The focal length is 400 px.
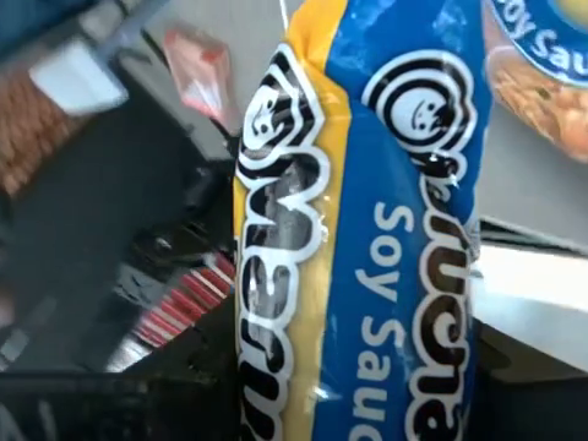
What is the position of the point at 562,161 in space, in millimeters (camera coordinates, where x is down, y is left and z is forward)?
(-24, -108, 162)

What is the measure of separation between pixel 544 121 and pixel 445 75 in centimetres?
10.5

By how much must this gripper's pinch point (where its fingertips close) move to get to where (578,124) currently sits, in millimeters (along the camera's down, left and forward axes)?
(-51, -86, 22)

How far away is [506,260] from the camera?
31.5 cm

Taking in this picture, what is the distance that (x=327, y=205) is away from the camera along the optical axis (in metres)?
0.060

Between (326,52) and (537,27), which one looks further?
(537,27)

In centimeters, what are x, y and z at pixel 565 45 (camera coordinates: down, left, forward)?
(-5.1, -7.9, 11.8)

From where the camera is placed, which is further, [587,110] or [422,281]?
[587,110]

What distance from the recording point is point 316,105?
2.49 inches

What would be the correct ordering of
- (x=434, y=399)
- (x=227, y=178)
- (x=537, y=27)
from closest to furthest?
(x=434, y=399)
(x=537, y=27)
(x=227, y=178)

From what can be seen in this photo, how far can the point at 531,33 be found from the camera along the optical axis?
0.124 metres

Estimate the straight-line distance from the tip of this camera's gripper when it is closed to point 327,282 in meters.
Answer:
0.052

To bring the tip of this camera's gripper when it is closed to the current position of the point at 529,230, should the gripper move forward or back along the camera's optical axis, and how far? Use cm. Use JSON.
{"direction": "forward", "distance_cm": 4.8}

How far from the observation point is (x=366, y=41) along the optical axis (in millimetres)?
62

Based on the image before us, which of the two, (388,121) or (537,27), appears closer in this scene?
(388,121)

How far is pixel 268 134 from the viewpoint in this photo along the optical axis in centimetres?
6.6

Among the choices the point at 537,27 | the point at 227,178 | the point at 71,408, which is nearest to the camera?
the point at 71,408

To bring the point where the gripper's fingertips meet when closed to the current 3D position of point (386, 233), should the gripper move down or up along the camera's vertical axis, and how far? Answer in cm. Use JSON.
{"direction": "up", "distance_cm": 1.7}

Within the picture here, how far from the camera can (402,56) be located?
62 millimetres

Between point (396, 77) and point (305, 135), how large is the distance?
17 millimetres

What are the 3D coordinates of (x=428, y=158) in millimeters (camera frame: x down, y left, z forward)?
(-10, -21, 64)

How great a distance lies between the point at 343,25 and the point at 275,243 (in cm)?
3.6

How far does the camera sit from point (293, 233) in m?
0.061

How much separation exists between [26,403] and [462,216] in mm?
62

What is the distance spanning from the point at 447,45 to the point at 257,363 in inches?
2.22

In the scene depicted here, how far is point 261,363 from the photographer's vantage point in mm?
60
